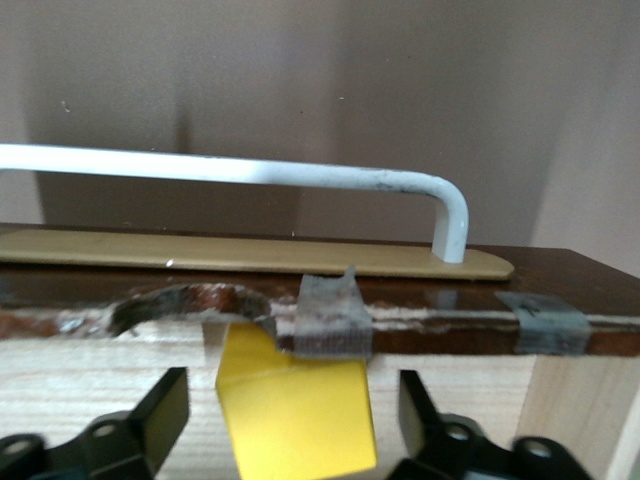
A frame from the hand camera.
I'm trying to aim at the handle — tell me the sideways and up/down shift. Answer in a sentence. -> 0.077 metres left and 0.089 metres up should do it.
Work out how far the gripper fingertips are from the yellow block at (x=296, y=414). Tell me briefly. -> Looks like 0.024 metres.
